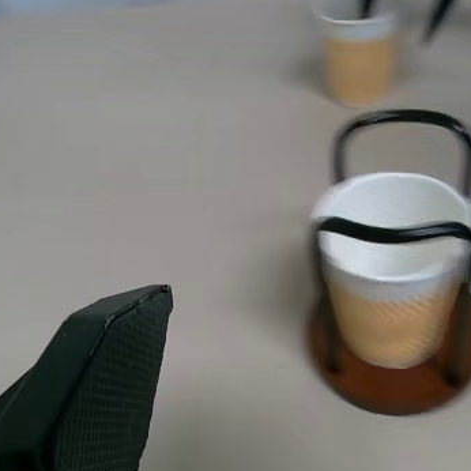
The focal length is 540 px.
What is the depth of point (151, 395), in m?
0.090
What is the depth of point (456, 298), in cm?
25.2
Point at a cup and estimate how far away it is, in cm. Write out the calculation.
Location: (361, 48)
Opposite edges: (325, 54), (396, 40)
Size in the image = √((396 - 325)² + (54 - 40)²) = 72 px
Real size ≈ 5.8 cm
Depth = focal length × real size / size in the image = 540 × 5.8 / 72 = 43.5 cm
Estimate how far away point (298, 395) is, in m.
0.295
